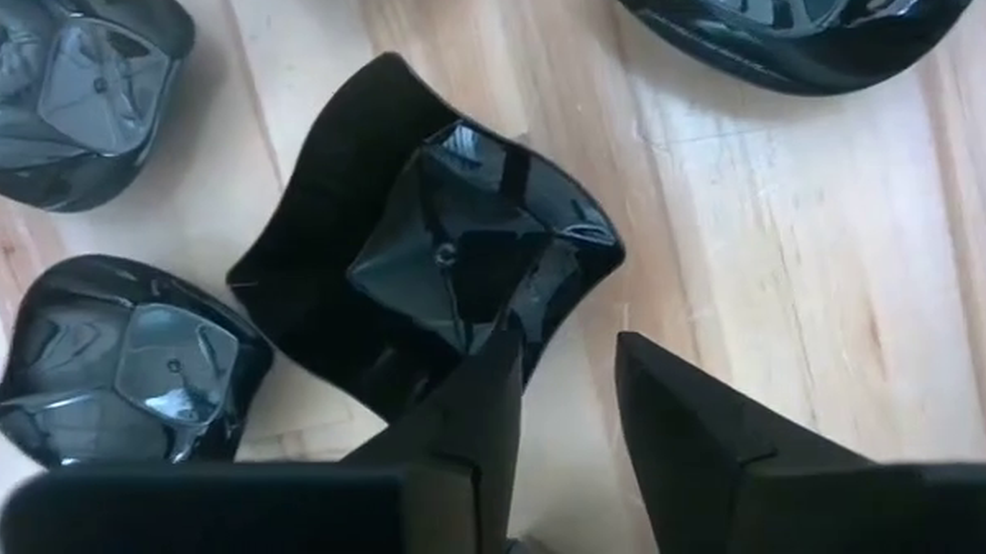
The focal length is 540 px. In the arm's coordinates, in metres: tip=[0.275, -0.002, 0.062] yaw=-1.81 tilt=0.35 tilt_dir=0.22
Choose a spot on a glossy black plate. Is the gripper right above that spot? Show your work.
Glossy black plate: at (437, 249)
Where the gripper would land: (584, 307)
Gap right in the image ≈ -0.039 m
Gap up in the image ≈ 0.020 m
Image right, in the arm's axes = (cos(yaw), sin(yaw)) = (cos(-1.81), sin(-1.81)) = (-0.237, -0.972)
Image up, in the arm's axes = (-sin(yaw), cos(yaw)) = (0.972, -0.237)
Move = gap right × image right + gap up × image up = -0.039 × (-0.237, -0.972) + 0.020 × (0.972, -0.237) = (0.029, 0.033) m
New position = tip + move = (0.275, -0.002) + (0.029, 0.033) = (0.304, 0.031) m
Length of the move = √(0.029² + 0.033²) = 0.044 m
Lined up (within 0.02 m)? 0.044 ≥ 0.02, so no
